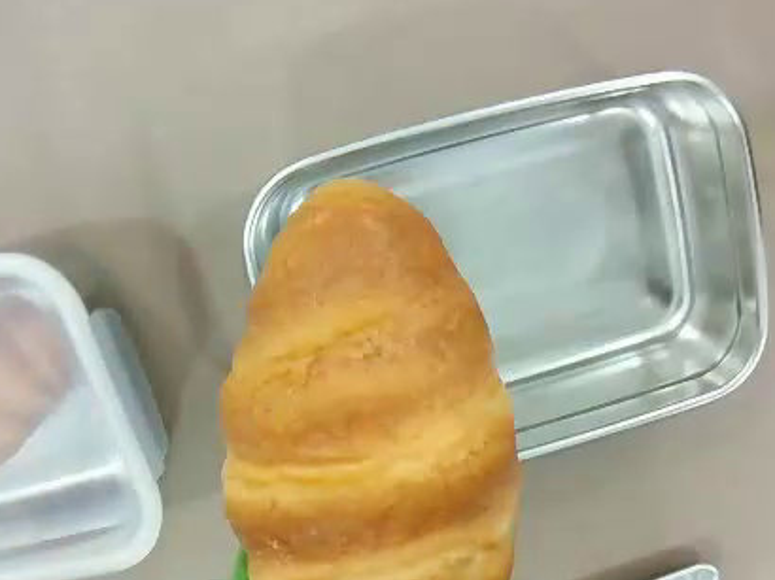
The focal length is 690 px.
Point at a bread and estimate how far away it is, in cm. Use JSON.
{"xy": [369, 492], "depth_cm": 9.6}
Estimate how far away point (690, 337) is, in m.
0.273
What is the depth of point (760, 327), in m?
0.240
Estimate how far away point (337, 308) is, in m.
0.098
